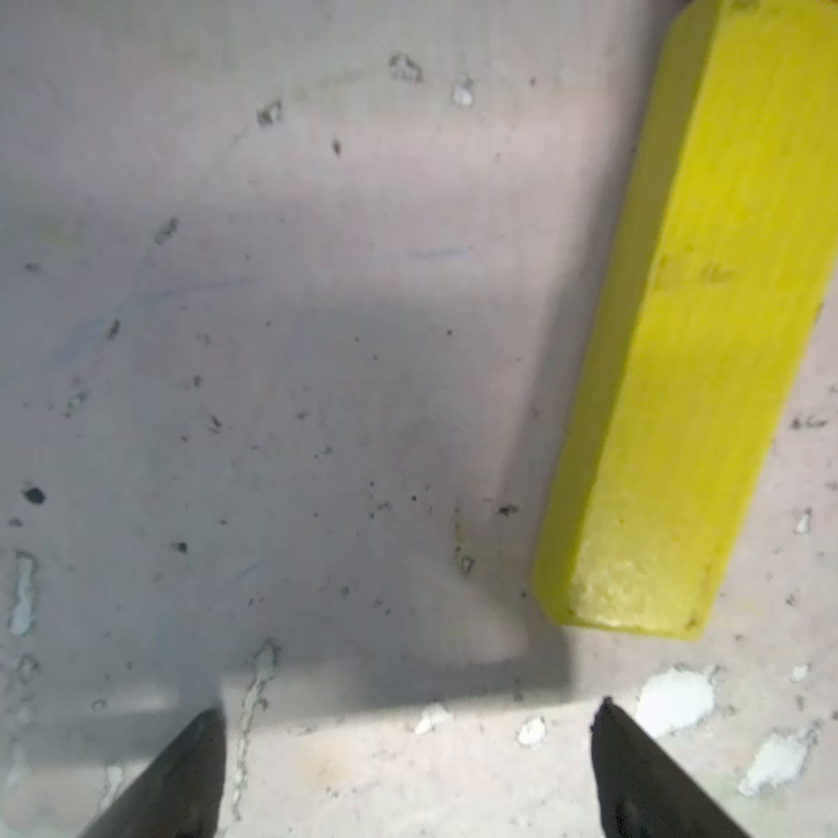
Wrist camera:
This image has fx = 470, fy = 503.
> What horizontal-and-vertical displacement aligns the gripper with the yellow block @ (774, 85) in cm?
4.9 to the right, 10.0 up
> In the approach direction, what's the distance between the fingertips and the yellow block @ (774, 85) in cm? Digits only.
1.4
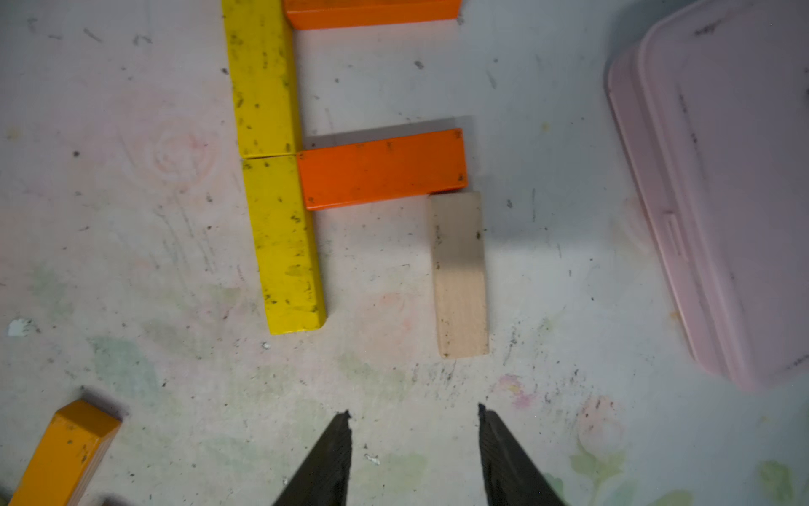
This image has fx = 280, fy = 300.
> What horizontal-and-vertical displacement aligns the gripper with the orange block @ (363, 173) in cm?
2.5 to the left, 5.9 up
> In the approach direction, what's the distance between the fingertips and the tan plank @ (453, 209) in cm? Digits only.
9.0
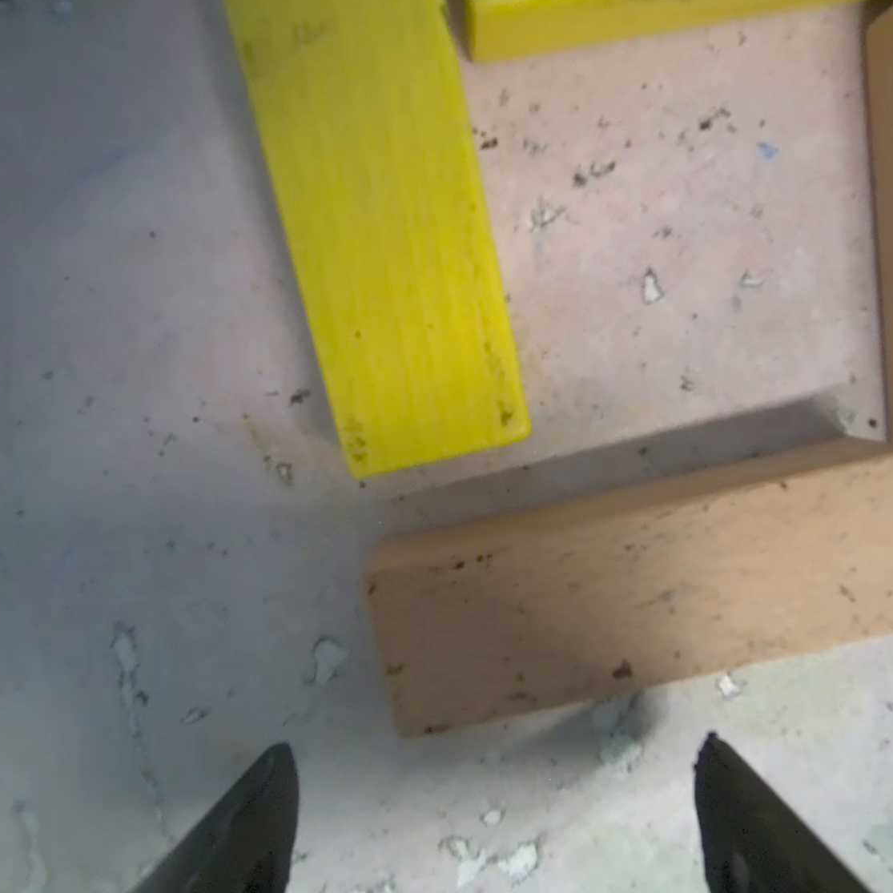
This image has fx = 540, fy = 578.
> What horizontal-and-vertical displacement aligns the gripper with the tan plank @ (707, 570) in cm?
3.3 to the right, 3.2 up
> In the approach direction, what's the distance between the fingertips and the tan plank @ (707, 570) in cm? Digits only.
0.6
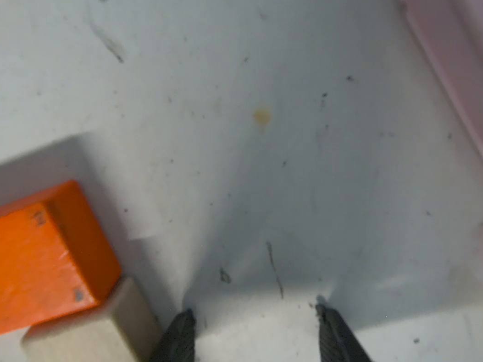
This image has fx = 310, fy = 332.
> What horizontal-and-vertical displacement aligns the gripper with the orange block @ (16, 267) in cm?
5.7 to the left, 3.0 up
